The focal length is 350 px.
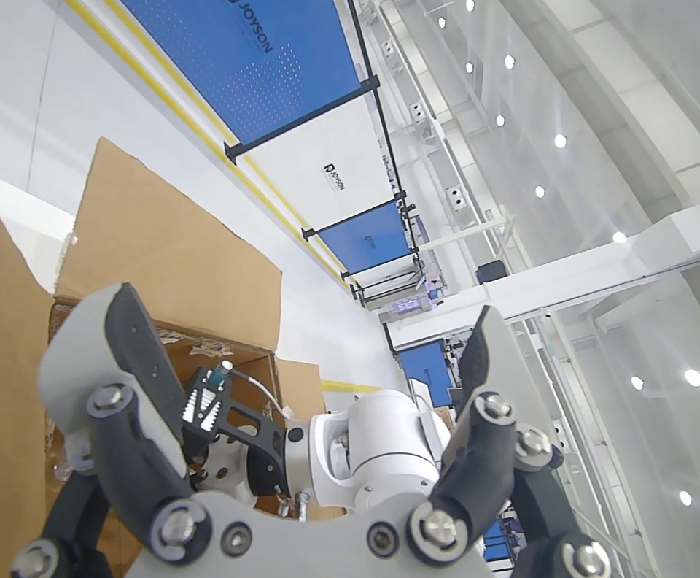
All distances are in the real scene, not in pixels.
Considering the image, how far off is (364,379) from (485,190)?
5106 mm

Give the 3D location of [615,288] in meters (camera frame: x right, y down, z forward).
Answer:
(4.077, -0.002, 5.653)

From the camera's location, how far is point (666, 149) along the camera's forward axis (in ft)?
15.979

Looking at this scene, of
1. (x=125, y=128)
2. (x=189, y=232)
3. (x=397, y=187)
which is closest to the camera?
(x=189, y=232)

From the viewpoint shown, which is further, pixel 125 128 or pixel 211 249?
pixel 125 128

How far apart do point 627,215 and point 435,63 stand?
4825 millimetres

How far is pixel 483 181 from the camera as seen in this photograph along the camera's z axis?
7.474 metres

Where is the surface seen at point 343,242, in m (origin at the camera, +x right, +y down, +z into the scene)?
(-0.078, -0.533, 4.048)

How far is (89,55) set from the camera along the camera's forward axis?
1355mm

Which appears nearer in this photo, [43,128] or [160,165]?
[43,128]

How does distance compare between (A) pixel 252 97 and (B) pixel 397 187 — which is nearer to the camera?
(A) pixel 252 97

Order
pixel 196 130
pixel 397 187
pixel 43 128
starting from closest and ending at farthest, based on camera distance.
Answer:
pixel 43 128, pixel 196 130, pixel 397 187

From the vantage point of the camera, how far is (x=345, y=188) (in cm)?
315.4

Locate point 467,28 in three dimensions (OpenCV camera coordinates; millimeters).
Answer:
(2329, -5175, 7024)

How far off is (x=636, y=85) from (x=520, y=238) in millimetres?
2878

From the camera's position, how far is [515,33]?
20.841 ft

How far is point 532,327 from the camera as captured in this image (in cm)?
741.6

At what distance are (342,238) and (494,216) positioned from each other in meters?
4.549

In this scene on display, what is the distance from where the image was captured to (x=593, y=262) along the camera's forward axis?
5.687 meters

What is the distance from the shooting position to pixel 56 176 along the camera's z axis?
41.33 inches

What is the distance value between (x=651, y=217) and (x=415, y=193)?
12.305 feet

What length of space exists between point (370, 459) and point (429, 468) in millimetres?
47

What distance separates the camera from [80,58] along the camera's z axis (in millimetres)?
1303
